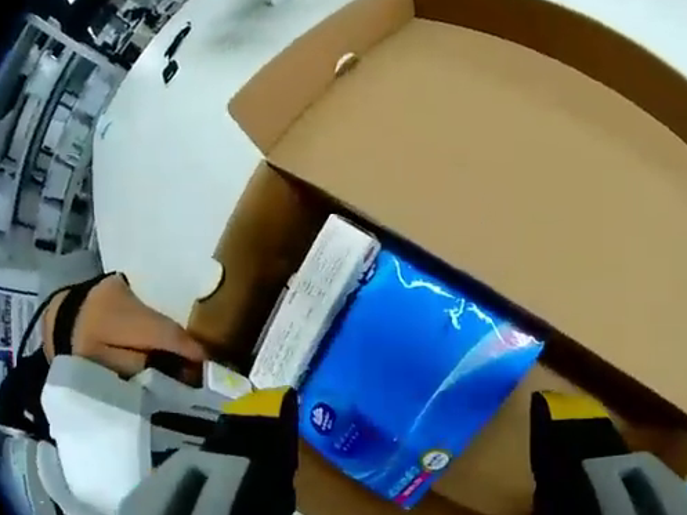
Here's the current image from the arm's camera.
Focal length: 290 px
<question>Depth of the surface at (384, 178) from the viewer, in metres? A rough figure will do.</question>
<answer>About 0.12 metres.</answer>
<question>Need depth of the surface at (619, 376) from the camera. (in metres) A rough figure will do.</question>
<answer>About 0.07 metres.</answer>
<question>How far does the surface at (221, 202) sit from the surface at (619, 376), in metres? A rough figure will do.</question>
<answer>About 0.35 metres.</answer>
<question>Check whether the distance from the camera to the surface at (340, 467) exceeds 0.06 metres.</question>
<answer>Yes.</answer>
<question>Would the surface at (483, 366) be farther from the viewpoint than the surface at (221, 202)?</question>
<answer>No.</answer>
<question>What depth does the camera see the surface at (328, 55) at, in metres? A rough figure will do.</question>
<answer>About 0.14 metres.</answer>
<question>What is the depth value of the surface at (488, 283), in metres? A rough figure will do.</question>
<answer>About 0.10 metres.</answer>
